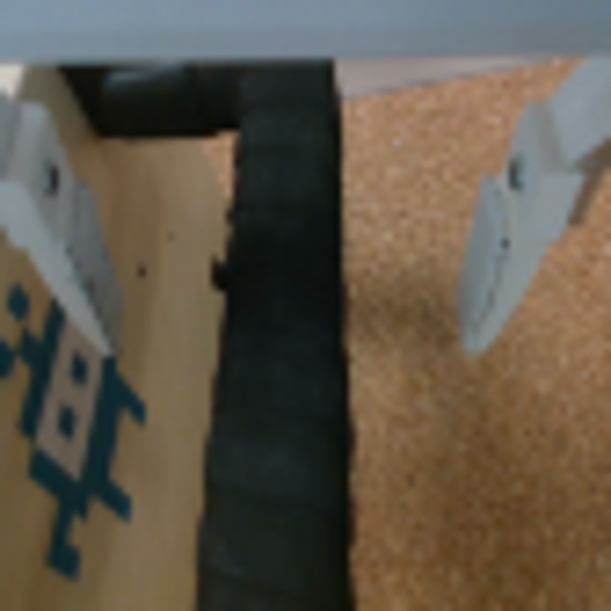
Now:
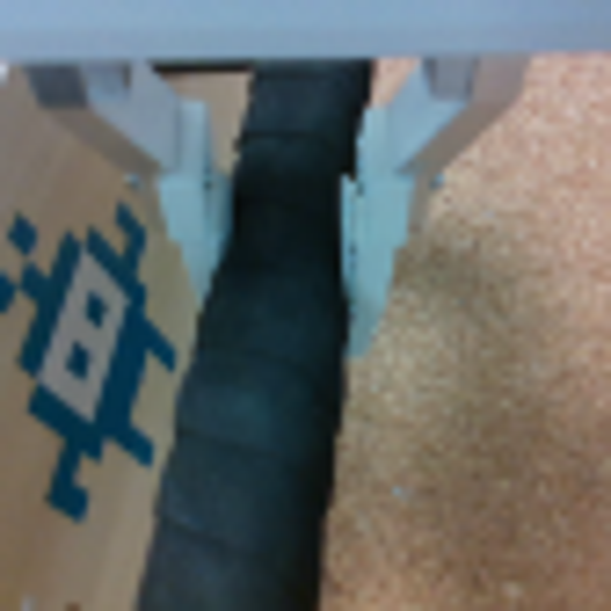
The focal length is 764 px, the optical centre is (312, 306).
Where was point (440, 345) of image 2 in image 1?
hidden
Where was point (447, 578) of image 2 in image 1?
out of view
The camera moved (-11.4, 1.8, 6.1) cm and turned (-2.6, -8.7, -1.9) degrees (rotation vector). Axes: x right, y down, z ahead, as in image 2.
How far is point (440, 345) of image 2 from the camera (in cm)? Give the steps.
In image 1: hidden, so can't triangulate
Depth ≈ 31.2 cm
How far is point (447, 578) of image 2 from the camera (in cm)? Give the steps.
In image 1: out of view, so can't triangulate
Depth ≈ 26.5 cm
